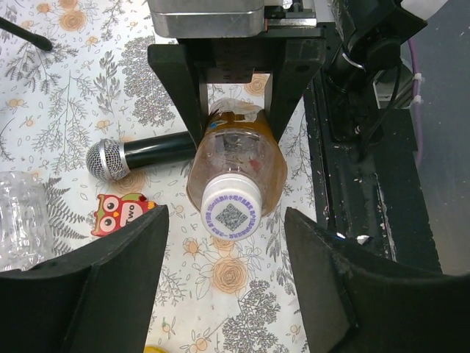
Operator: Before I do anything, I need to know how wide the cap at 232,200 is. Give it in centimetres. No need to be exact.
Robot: 3 centimetres
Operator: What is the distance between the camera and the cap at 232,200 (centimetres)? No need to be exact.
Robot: 13 centimetres
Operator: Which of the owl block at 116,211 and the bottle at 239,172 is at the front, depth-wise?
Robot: the bottle
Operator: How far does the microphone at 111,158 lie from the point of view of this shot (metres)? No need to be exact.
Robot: 0.32 metres
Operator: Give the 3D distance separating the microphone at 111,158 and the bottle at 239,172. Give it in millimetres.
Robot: 217 millimetres
